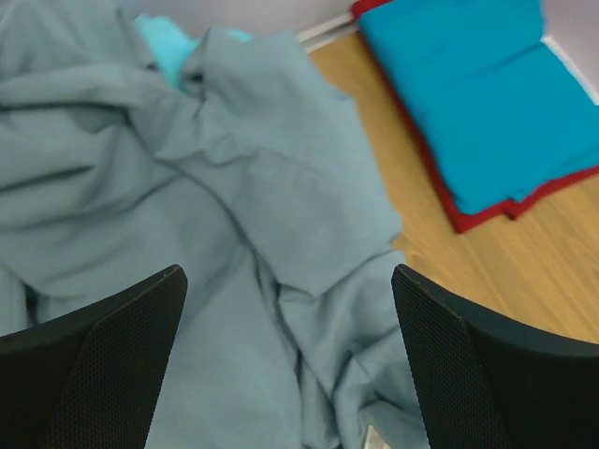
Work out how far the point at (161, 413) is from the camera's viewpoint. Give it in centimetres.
Roughly 20.4 centimeters.
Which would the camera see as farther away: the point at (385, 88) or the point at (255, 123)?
The point at (385, 88).
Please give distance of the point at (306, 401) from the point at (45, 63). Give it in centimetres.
Roughly 24.6 centimeters.
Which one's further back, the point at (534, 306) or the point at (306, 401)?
The point at (534, 306).
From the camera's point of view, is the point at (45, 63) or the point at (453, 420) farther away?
The point at (45, 63).
